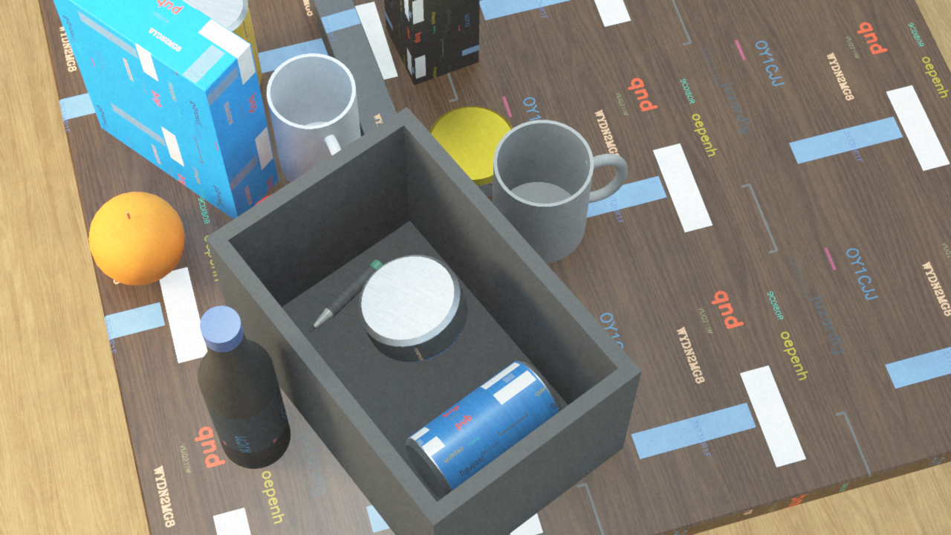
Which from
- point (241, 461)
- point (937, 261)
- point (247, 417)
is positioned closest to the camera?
point (247, 417)

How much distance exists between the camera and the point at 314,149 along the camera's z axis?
1456mm

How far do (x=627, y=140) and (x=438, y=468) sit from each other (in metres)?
0.395

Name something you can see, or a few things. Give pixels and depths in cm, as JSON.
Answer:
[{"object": "marker", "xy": [347, 294], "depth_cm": 146.5}, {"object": "bottle", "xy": [241, 392], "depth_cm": 127.2}]

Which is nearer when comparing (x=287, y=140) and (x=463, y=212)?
(x=463, y=212)

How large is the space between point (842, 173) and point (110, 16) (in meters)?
0.679

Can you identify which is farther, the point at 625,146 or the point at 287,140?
the point at 625,146

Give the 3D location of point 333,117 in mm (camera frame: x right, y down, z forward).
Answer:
(-133, -141, 1545)

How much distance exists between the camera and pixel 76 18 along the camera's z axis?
137.2 cm

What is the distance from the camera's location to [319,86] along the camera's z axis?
150.2cm

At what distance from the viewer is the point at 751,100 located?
157.4 cm

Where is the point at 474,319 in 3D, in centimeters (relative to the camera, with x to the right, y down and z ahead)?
(-0.1, 4.6, 146.7)

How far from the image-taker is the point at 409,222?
59.45 inches

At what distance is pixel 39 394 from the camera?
95.50 inches

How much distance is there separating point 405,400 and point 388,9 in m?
0.381

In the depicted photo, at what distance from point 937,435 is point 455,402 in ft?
1.367

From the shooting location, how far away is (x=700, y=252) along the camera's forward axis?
150.2cm

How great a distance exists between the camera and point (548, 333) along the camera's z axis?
1360 millimetres
